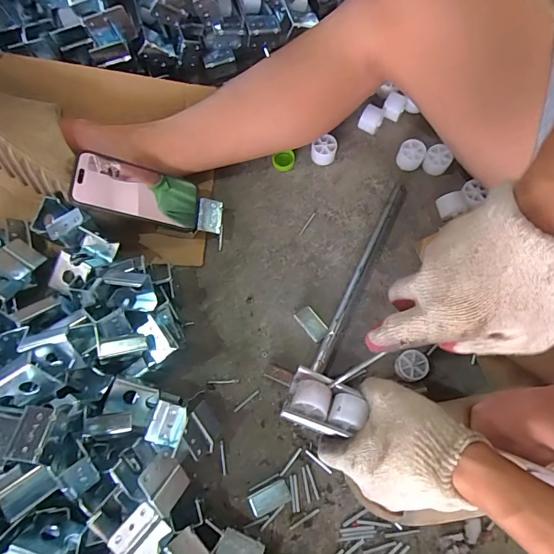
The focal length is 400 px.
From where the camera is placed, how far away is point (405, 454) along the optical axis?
317 mm

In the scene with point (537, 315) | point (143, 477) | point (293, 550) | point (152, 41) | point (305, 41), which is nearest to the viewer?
point (537, 315)

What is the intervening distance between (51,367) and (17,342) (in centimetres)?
4.6

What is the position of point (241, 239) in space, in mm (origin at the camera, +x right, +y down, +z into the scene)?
(-48, -50, 549)

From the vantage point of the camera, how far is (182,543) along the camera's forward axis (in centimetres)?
39.0

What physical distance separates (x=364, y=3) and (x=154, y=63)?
0.297 metres

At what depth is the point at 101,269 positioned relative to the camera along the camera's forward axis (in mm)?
482

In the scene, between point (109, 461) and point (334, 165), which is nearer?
point (109, 461)

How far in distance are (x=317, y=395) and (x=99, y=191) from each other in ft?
1.093

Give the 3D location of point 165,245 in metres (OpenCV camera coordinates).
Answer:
(-0.151, -0.043, 0.547)

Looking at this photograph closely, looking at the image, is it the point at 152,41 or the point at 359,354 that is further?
the point at 152,41

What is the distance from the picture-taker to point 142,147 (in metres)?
0.519

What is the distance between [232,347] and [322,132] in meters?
0.307

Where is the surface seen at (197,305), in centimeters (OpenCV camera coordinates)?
(-10.3, 3.7, 52.4)

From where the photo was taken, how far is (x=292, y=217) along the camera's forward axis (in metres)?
0.554

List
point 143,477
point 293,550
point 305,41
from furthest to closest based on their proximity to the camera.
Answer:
point 305,41, point 293,550, point 143,477

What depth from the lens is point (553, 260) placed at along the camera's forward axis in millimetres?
202

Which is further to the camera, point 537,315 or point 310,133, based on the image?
point 310,133

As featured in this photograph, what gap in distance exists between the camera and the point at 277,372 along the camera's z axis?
1.583 ft

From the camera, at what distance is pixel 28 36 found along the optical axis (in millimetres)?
550

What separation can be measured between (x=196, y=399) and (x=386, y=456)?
0.813 feet

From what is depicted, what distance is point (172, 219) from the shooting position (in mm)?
505

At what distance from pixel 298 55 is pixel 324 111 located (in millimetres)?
73
